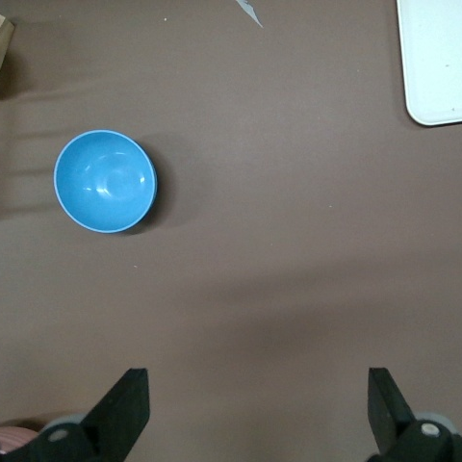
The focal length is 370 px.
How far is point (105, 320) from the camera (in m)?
0.567
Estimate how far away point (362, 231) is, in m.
0.545
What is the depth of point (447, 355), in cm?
56.6
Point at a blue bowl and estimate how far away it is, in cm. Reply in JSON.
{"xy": [103, 173], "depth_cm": 52.2}
